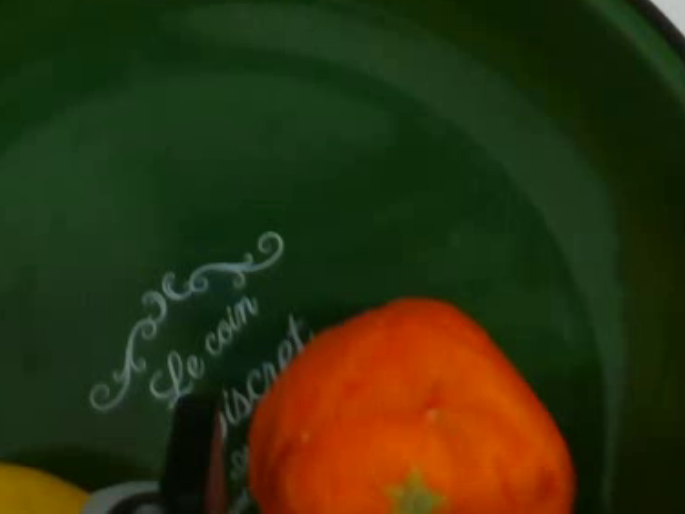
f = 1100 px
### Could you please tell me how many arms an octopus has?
An octopus has eight arms.

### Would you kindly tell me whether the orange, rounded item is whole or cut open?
It looks whole.

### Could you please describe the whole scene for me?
A bright orange, rounded item that looks like a tomato or a small citrus fruit rests on a round, dark green dish with white cursive lettering and a scroll decoration. Part of something yellow shows in the bottom left corner, next to a dark, blurry shape that may be part of the gripper. A small patch of pale background is visible at the top right.

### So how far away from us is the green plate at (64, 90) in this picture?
~23.9cm.

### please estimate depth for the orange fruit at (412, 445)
~18.3cm.

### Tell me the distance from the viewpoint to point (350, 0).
~23.3cm.

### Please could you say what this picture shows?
It shows a close-up of a bright orange, rounded fruit-like item on a dark green dish decorated with white writing, with a bit of something yellow at the lower left.

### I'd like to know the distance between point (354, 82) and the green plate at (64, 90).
~6.3cm.

